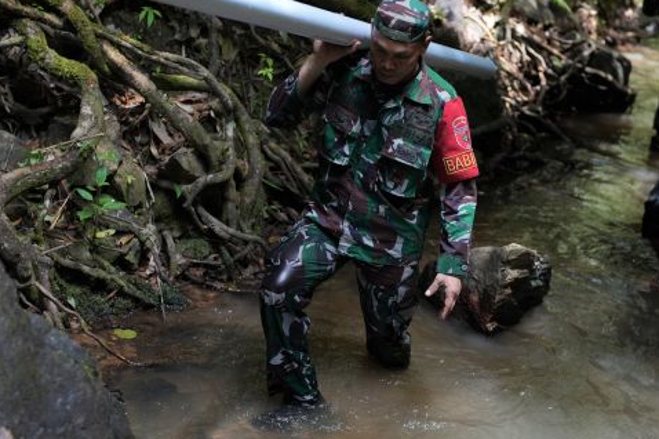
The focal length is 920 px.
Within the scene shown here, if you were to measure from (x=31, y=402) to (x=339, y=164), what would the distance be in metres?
1.65

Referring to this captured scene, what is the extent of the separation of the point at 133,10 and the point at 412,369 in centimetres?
284

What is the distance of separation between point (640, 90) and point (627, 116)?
40.8 inches

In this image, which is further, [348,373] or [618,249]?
[618,249]

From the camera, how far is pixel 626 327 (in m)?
5.12

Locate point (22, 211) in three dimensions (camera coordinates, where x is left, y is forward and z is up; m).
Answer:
(1.48, 4.52, 0.04)

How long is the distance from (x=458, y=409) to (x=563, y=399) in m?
0.55

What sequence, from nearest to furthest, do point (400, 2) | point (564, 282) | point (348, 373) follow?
point (400, 2), point (348, 373), point (564, 282)

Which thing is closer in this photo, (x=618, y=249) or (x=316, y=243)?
(x=316, y=243)

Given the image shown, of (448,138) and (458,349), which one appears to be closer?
(448,138)

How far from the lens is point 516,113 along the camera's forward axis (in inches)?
314

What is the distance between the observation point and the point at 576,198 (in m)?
6.98

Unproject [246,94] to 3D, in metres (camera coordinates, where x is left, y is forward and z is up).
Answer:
(0.54, 6.00, 0.81)

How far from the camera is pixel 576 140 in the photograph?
8.27 metres

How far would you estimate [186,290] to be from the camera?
191 inches

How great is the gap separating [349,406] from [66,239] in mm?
1647

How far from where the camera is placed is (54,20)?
5.04 metres

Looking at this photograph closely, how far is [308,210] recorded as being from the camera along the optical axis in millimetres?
4027

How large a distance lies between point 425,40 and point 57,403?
1.91 m

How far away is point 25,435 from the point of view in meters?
2.73

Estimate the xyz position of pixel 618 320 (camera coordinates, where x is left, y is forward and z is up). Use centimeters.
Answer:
(-164, 519, -58)

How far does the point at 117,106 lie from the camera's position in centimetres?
527

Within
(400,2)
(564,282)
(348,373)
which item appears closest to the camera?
(400,2)
